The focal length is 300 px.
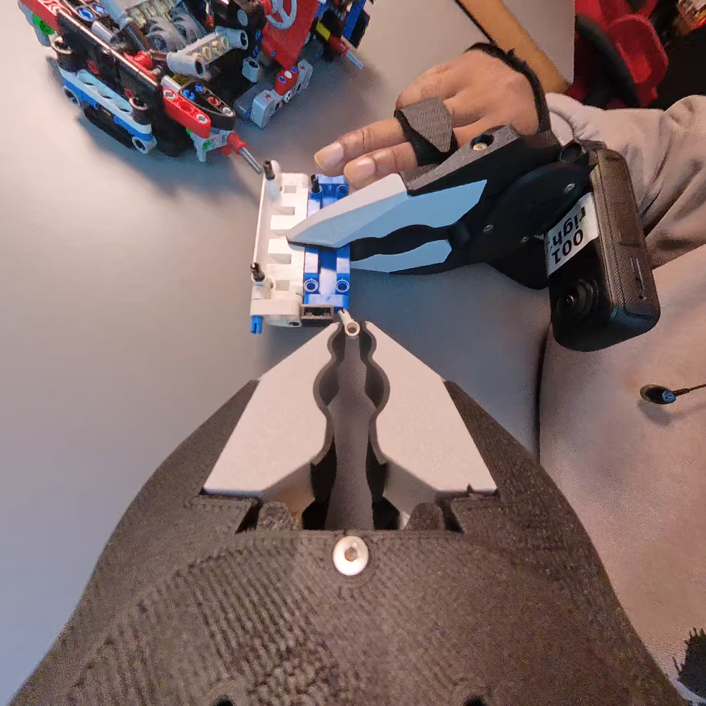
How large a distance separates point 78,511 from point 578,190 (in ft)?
0.904

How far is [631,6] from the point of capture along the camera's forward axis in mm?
874

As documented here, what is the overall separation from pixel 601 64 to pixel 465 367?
897 mm

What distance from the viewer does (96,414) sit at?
4.72 inches

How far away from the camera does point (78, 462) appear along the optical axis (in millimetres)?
114

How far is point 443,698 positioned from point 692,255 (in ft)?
1.149

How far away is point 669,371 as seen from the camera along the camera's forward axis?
19.6cm

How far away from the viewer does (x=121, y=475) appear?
4.66 inches

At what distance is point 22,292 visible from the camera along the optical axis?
0.392 ft

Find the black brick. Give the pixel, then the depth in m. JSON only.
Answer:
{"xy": [316, 312], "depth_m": 0.149}

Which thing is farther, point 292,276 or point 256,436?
point 292,276

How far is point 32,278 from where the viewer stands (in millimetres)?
122

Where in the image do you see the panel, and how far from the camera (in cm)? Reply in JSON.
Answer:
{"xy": [302, 252], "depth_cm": 15.7}

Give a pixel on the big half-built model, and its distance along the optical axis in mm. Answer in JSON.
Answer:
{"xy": [171, 76], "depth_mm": 156}

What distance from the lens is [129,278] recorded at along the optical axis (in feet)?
0.455

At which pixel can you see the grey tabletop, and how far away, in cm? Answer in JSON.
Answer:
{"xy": [114, 343], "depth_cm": 13.0}

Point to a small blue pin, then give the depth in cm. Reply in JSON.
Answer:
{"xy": [255, 325], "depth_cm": 14.0}

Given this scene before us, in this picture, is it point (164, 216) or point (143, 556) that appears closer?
point (143, 556)

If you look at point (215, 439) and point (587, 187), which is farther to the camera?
point (587, 187)

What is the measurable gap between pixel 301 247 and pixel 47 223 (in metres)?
0.110

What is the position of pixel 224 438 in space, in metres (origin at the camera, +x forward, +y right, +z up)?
(0.076, -0.033, -0.022)

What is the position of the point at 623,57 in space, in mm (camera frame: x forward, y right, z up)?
(674, 615, 671)
